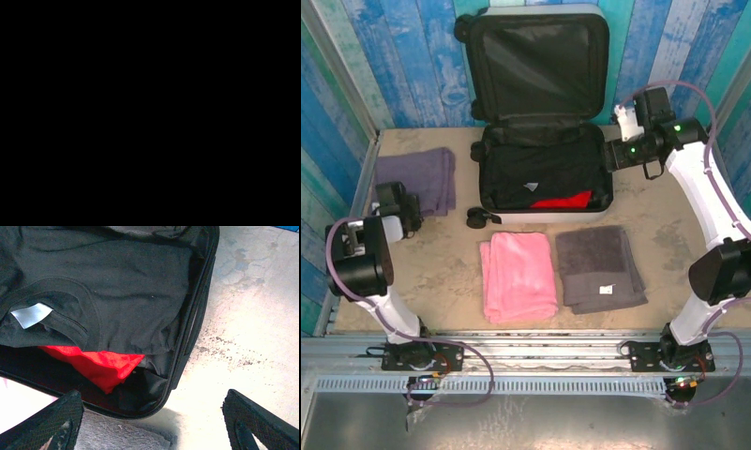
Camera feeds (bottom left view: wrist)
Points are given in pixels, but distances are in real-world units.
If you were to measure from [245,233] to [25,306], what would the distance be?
0.42 meters

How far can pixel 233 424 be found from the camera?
3.28 inches

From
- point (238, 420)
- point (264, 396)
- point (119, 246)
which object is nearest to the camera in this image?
point (238, 420)

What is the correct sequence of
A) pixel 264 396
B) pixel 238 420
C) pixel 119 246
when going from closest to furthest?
pixel 238 420
pixel 119 246
pixel 264 396

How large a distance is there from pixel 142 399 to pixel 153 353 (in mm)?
67

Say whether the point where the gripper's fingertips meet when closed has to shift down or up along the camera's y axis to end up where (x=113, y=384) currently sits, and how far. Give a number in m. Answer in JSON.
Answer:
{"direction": "down", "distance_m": 0.043}

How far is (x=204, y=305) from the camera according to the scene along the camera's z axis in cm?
26.0

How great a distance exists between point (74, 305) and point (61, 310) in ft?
0.07

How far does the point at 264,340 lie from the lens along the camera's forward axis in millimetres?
330

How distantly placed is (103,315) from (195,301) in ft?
0.44

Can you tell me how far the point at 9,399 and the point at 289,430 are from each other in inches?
17.45

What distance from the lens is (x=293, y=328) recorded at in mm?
328

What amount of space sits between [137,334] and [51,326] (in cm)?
13.2

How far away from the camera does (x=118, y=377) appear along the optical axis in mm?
291

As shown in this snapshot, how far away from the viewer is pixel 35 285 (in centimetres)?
29.9

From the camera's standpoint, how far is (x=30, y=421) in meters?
0.06

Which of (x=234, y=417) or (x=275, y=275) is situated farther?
(x=275, y=275)

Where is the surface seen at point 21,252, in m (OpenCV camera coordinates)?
(-0.210, -0.140, 0.297)

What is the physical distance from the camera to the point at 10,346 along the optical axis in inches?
10.96

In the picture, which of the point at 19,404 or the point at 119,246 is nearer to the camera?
the point at 119,246

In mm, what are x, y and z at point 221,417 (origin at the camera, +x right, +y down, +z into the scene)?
(125, 140, 317)

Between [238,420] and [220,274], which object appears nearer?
[238,420]

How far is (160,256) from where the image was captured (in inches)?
10.50

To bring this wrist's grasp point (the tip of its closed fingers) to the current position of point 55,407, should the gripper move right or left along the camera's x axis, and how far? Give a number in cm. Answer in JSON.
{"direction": "left", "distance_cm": 3.9}

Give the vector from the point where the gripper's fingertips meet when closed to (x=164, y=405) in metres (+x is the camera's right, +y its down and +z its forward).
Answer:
(0.026, 0.091, 0.232)

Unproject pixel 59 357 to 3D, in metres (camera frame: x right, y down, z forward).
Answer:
(-0.152, 0.034, 0.307)

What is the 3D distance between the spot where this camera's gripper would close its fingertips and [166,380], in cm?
16.1
